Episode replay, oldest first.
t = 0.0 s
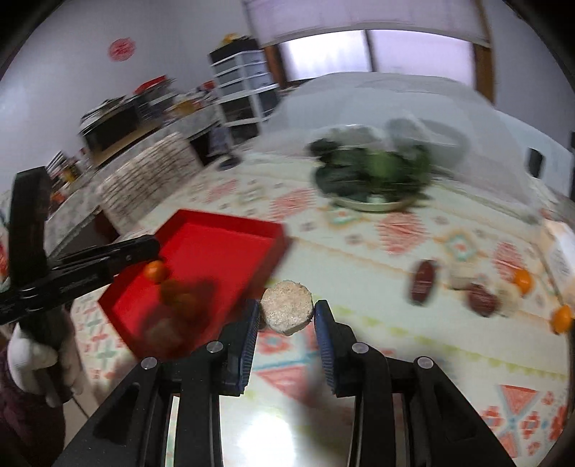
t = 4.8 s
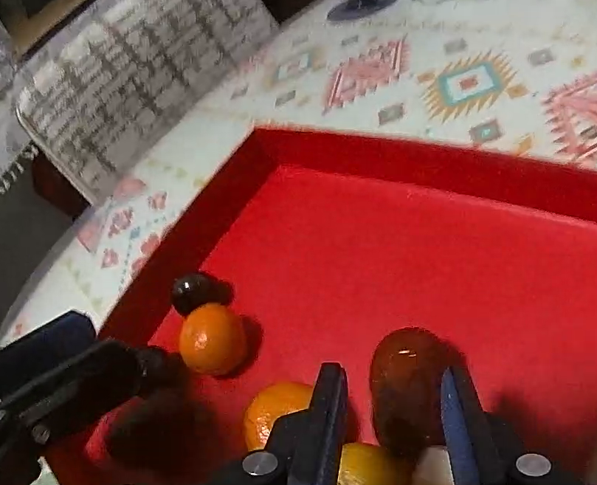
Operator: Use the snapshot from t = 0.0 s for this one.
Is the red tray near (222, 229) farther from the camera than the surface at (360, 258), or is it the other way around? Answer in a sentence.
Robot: In terms of distance to the camera, between the red tray near (222, 229) and the surface at (360, 258) the larger belongs to the red tray near (222, 229).
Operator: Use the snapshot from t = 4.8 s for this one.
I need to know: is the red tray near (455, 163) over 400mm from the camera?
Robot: No.
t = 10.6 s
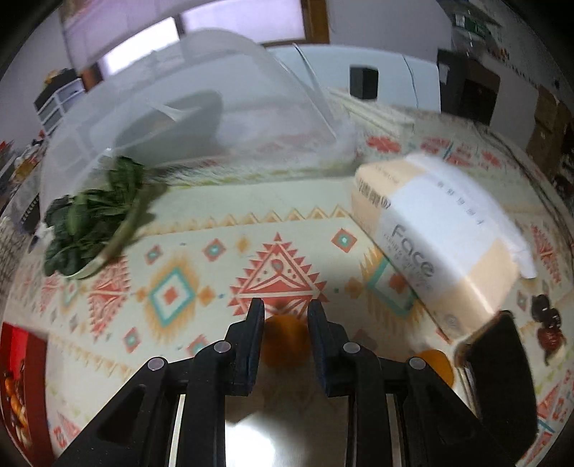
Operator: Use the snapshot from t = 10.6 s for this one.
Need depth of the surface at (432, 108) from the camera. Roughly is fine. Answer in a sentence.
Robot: In camera coordinates, the surface at (432, 108) has a depth of 510mm.
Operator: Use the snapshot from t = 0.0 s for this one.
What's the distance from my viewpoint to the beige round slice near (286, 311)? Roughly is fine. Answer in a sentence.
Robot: Relative to the camera, the beige round slice near (286, 311) sits at a depth of 115mm.
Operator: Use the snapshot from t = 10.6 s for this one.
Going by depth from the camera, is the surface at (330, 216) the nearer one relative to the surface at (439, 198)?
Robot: No.
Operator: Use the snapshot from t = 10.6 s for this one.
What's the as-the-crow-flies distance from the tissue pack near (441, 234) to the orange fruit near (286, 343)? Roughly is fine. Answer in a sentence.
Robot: A straight line from the tissue pack near (441, 234) to the orange fruit near (286, 343) would be 111mm long.
